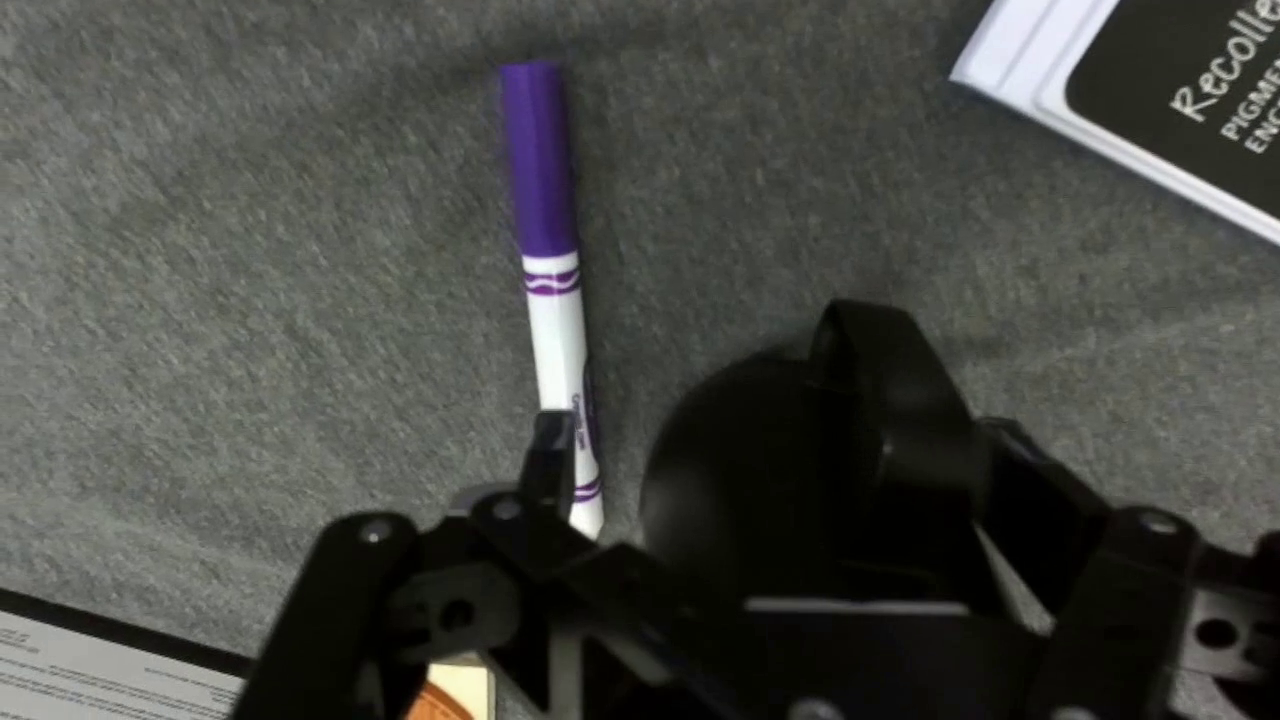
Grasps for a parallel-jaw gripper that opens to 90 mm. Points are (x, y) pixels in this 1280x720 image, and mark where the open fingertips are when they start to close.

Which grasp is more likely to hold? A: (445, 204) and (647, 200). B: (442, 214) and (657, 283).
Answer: A

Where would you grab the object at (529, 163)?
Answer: [[444, 207], [649, 210]]

